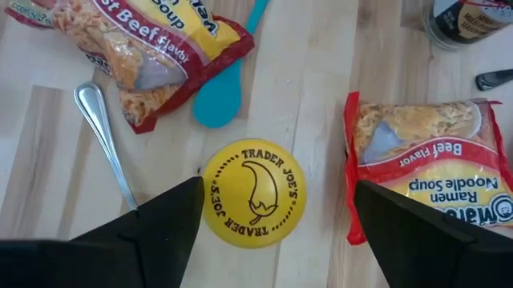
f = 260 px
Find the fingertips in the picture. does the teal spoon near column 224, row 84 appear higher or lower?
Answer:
The teal spoon near column 224, row 84 is higher in the picture.
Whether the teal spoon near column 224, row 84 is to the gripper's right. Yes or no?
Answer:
No
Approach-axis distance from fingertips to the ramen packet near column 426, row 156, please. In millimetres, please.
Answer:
It's 81 millimetres.
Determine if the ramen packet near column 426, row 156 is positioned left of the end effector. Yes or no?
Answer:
No
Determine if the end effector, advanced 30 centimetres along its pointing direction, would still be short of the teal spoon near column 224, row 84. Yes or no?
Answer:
No
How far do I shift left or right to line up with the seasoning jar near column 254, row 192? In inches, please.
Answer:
From here, 0.5 inches to the left.
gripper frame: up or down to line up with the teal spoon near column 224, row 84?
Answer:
It's up in the gripper's frame.
